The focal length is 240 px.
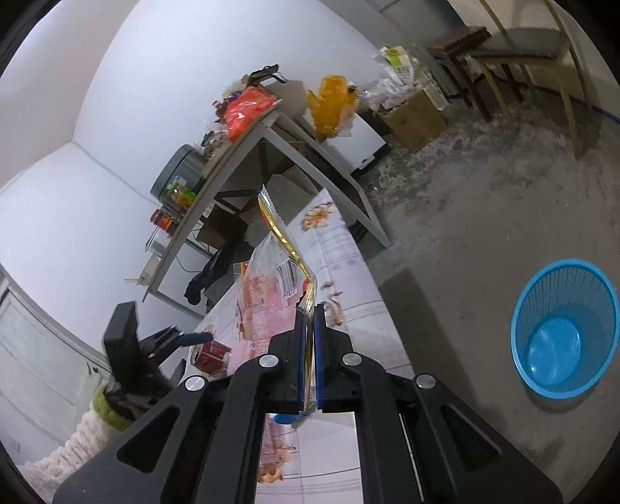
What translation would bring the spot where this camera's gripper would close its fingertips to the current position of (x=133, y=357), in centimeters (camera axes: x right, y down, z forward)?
(-20.1, 8.1, 7.2)

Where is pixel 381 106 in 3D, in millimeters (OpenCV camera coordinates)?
(430, -866, 1141)

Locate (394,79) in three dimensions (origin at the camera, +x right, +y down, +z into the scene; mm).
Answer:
(595, -1199, 1209)

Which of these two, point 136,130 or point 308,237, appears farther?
point 136,130

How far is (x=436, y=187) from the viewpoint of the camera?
0.952 metres

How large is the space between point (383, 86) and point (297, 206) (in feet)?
2.970

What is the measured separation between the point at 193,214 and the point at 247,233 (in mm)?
474

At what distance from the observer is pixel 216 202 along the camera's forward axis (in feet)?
6.792

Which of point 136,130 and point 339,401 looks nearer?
point 339,401

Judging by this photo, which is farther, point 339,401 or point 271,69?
point 271,69

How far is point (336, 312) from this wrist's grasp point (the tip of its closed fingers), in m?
0.185

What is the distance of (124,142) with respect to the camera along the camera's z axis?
5.657ft

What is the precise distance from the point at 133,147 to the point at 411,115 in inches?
98.08

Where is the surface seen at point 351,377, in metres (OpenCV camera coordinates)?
(0.015, 0.043, 0.075)

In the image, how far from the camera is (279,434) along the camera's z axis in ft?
0.789

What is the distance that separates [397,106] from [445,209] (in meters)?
0.647

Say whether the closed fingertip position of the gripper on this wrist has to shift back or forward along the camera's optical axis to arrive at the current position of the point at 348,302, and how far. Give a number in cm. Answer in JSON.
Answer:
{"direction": "forward", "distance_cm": 18.2}

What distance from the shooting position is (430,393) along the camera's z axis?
2.37 inches

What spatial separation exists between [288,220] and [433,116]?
107.3cm

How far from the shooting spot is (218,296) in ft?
4.392

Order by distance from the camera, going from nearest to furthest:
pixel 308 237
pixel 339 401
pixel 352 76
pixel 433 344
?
1. pixel 339 401
2. pixel 308 237
3. pixel 433 344
4. pixel 352 76

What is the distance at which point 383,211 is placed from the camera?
1173 millimetres

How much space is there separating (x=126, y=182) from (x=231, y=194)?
144.3cm

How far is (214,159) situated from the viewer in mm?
732

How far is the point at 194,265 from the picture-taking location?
169.4cm

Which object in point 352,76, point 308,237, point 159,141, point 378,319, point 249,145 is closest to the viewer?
point 378,319

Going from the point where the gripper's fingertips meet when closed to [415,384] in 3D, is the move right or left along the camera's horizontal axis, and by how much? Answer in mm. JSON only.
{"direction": "right", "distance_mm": 35}
